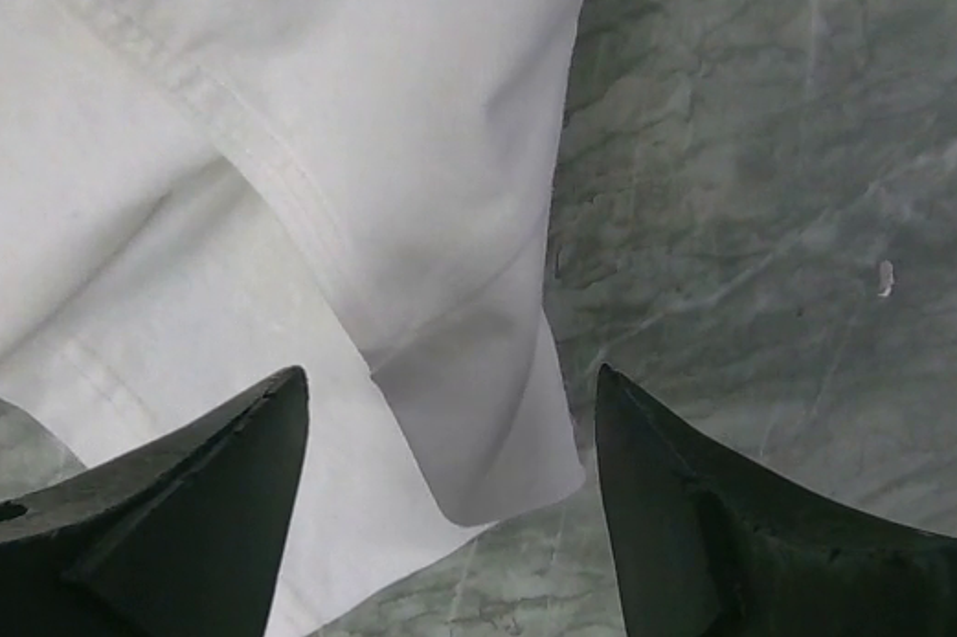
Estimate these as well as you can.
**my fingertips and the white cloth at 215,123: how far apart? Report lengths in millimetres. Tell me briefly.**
68 millimeters from the fingertips.

